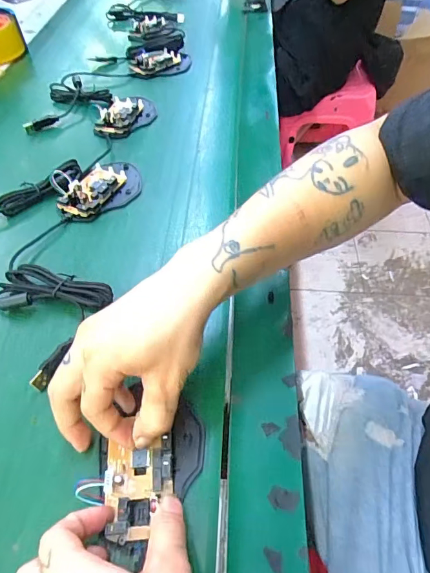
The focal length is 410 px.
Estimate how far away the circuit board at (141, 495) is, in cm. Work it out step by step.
Edges: (116, 443), (120, 545)
Actual size ≈ 6.6 cm
Size in the image = √((120 − 116)² + (545 − 443)²) = 102 px
Depth = focal length × actual size / size in the image = 410 × 6.6 / 102 = 26.5 cm
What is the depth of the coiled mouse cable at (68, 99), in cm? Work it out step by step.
Edges: (23, 127), (110, 91)
Actual size ≈ 13.8 cm
Size in the image = √((110 − 23)² + (127 − 91)²) = 94 px
Depth = focal length × actual size / size in the image = 410 × 13.8 / 94 = 60.2 cm
